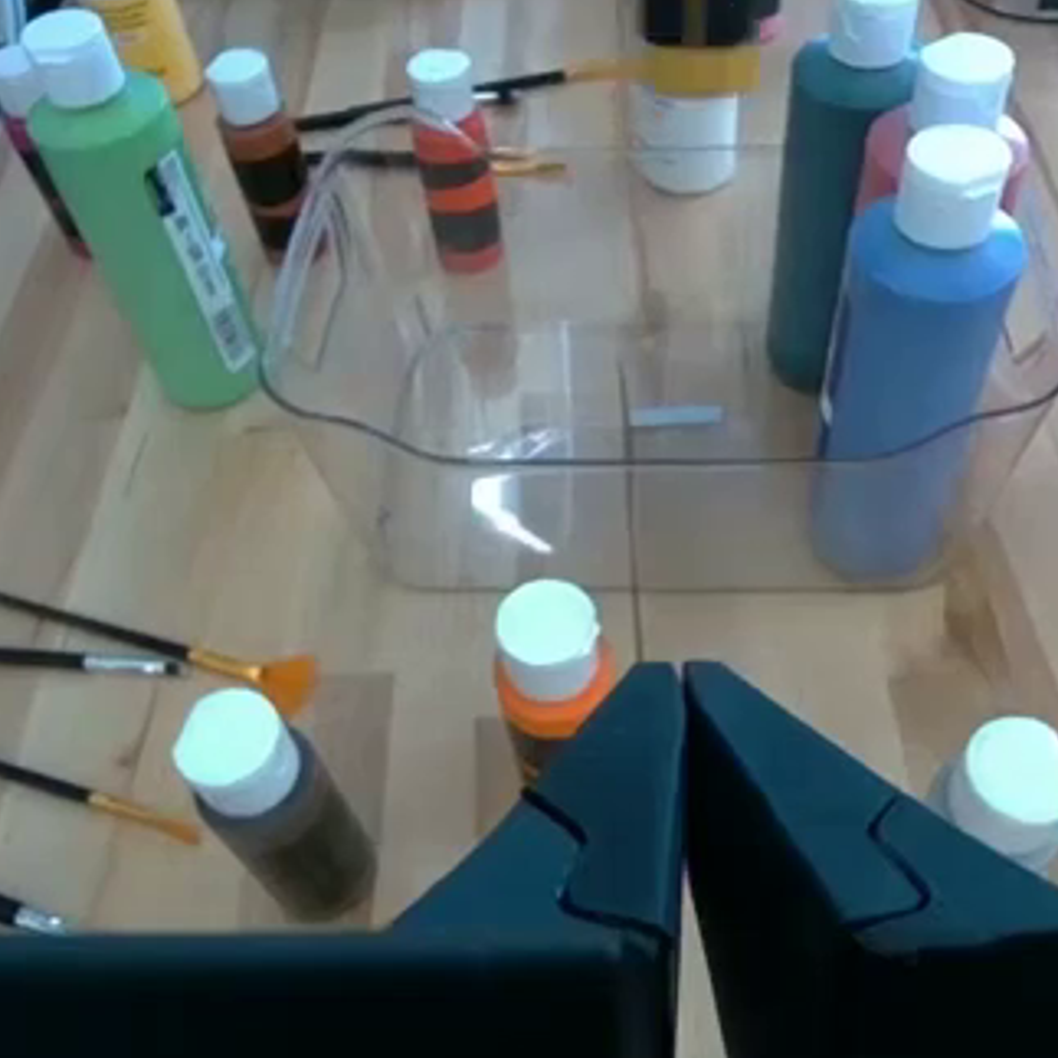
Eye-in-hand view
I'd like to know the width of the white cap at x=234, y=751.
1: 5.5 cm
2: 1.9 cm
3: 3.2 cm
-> 3: 3.2 cm
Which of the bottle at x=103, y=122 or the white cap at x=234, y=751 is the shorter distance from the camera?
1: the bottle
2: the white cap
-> 2: the white cap
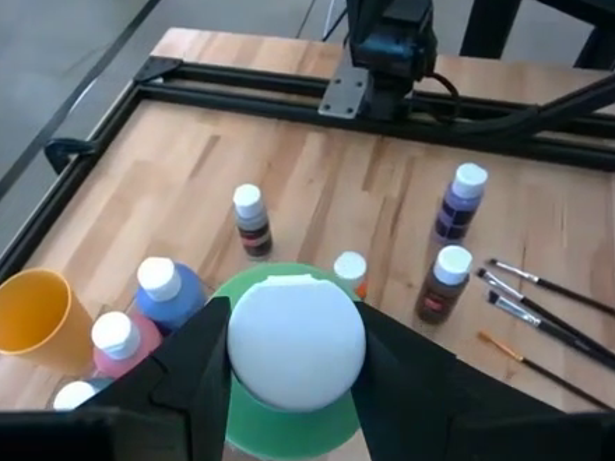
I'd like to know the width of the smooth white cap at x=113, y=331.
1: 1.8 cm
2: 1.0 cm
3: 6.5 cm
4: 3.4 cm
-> 4: 3.4 cm
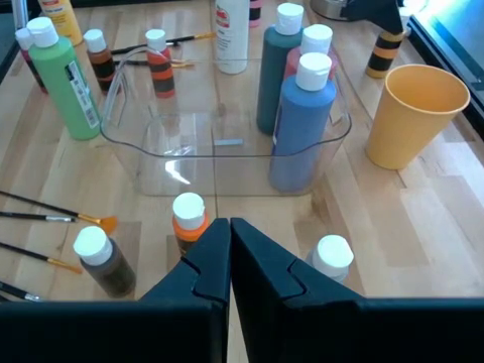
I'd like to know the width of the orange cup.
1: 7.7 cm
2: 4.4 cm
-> 1: 7.7 cm
